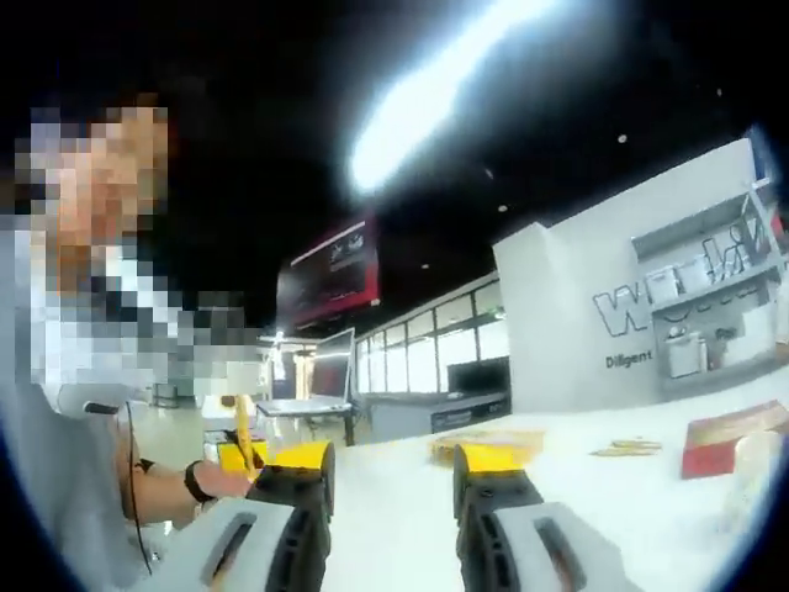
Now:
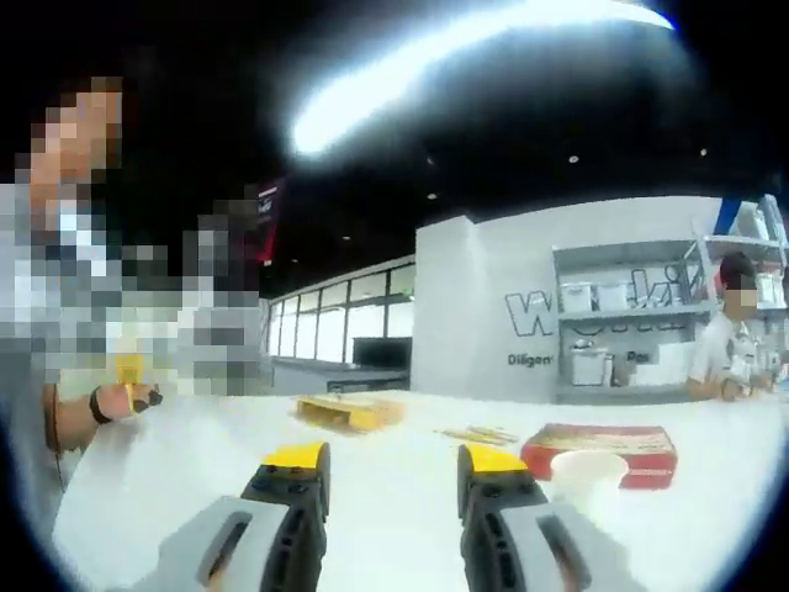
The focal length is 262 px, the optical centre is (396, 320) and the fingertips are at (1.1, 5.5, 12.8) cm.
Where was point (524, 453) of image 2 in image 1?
[688, 456]
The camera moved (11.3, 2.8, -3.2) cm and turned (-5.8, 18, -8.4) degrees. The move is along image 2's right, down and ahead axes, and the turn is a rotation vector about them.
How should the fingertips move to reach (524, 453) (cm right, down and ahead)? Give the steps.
Same point in image 1: (688, 456)
Lens distortion: too large to triangulate
Estimated depth ≈ 29.6 cm
Right of the camera ≈ 17.6 cm
Down from the camera ≈ 18.2 cm
Offset = (right, down, depth) - fingertips = (17.6, 18.2, 29.6) - (1.1, 5.5, 12.8) = (16.5, 12.7, 16.8) cm
Between the fingers? no
